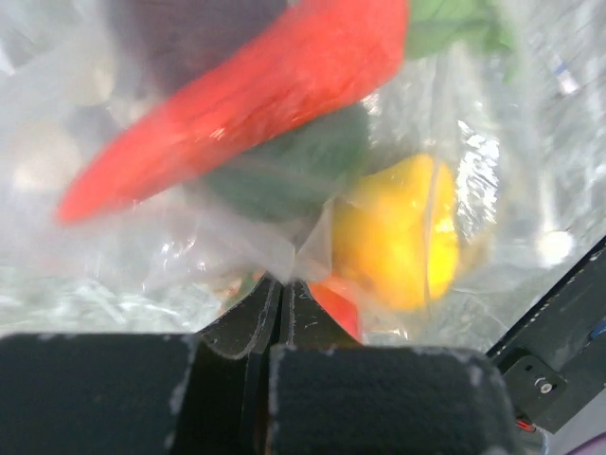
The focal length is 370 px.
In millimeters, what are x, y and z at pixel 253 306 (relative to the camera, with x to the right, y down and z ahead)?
(-13, 20, 99)

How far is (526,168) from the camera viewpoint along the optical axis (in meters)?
0.244

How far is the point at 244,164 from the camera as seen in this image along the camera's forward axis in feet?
0.672

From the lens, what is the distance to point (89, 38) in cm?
17.8

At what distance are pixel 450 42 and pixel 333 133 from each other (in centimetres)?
8.2

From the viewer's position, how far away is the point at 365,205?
203 millimetres

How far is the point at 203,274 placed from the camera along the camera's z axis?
0.225 metres

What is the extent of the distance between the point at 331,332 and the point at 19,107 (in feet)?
0.652

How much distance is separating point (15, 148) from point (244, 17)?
13.6cm

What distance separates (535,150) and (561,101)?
0.105 ft

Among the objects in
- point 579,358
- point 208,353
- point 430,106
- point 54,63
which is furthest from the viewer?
point 579,358

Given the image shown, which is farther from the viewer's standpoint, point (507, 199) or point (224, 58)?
point (507, 199)

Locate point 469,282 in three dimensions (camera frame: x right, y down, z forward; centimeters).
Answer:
(12.3, 3.8, 27.1)

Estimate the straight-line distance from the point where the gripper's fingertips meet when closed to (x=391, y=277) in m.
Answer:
0.071

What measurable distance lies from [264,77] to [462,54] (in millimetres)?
116

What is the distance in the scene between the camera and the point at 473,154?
0.232 meters

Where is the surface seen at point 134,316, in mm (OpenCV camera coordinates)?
(-107, 55, 237)

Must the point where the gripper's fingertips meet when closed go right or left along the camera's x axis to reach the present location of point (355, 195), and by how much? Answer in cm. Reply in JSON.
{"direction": "right", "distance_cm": 3.6}

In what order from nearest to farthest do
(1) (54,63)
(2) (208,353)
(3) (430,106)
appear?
(2) (208,353), (1) (54,63), (3) (430,106)

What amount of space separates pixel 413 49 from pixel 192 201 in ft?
0.485

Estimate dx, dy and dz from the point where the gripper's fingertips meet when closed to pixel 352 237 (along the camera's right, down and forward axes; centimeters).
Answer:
(3.3, -1.4, 4.7)

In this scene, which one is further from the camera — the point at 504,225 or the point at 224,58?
the point at 504,225

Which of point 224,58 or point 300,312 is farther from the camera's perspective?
point 224,58

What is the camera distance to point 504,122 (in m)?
0.230

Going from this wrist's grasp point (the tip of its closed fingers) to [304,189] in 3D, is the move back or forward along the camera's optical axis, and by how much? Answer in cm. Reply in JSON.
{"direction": "forward", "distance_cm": 6.1}

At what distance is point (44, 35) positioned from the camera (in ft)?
0.575

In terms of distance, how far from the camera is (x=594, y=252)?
0.283m
